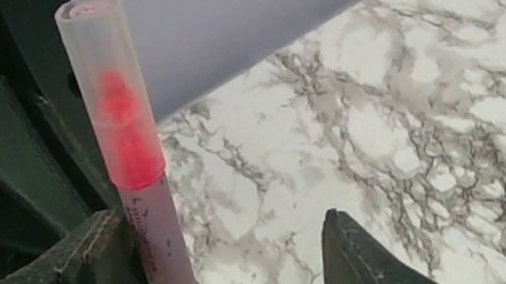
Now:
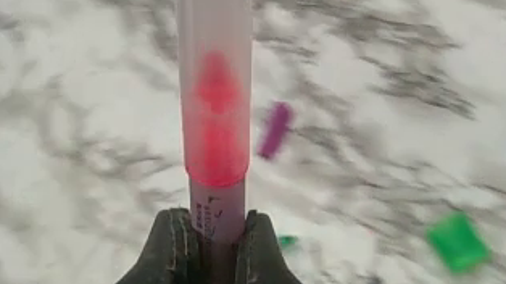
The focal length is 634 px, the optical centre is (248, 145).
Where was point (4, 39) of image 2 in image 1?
[247, 185]
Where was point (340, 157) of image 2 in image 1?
out of view
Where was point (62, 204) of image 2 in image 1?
out of view
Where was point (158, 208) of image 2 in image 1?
out of view
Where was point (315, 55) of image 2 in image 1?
out of view
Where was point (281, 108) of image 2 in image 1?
out of view
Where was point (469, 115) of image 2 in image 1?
out of view
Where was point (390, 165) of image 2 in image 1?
out of view
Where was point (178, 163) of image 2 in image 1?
out of view
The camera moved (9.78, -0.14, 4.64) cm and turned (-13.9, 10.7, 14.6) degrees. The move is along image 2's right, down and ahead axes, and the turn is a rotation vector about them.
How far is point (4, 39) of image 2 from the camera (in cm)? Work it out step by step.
Match in image 1: (247, 185)
Lens distortion: small
Without the rotation = (247, 185) rotated by (13.9, -10.7, -14.6) degrees = (118, 45)
Disparity in x = 118 - 4 = 114 px
Pixels from centre = 118 - 248 = -130 px
Depth = (focal length * move right - pixels from centre * move ahead) / disparity = (634 * 9.78 - (-130) * 4.64) / 114 = (6200.52 - (-603.2)) / 114 = 6803.72 / 114 = 59.7 cm
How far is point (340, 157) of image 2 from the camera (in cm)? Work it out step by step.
Match in image 1: out of view, so can't triangulate
Depth by eye ~ 43.7 cm
